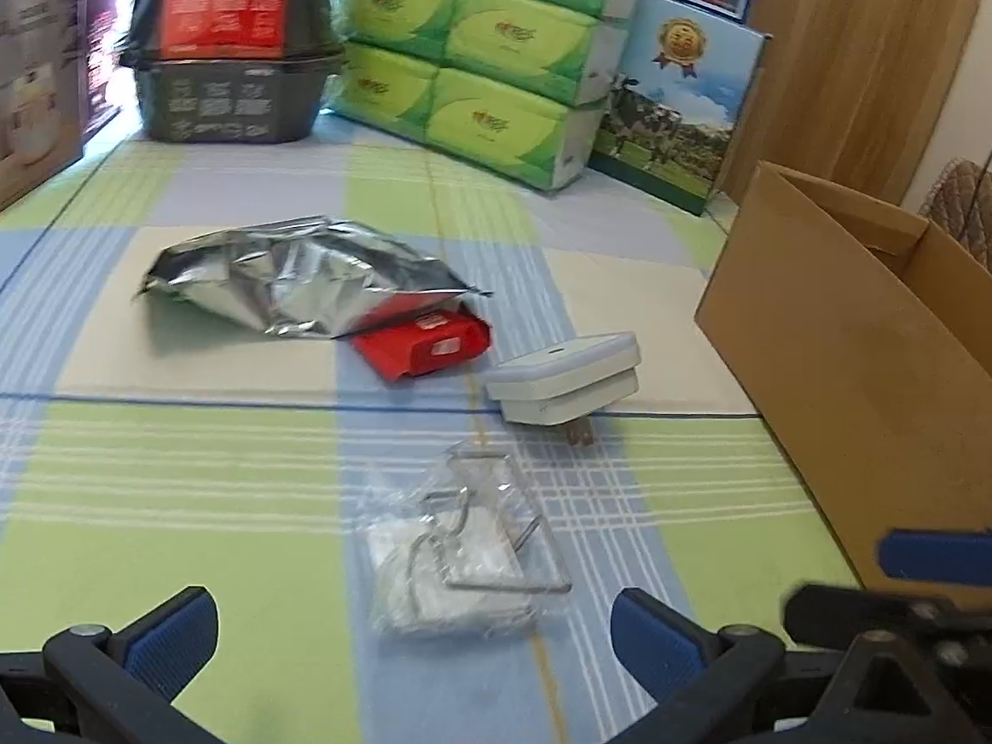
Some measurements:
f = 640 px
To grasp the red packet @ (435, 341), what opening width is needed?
28 millimetres
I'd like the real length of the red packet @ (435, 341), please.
64 millimetres
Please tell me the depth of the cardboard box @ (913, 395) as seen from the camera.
232 millimetres
